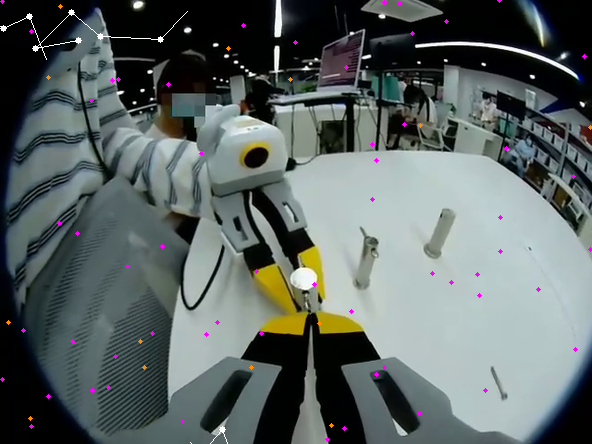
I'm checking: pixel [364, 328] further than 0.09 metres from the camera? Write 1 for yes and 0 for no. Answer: 1
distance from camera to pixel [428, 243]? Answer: 0.225 metres
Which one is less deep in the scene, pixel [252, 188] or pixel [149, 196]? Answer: Pixel [252, 188]
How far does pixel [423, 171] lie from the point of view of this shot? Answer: 0.422 metres
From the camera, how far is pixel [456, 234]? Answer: 0.243 metres
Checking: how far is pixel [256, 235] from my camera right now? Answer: 0.170 metres
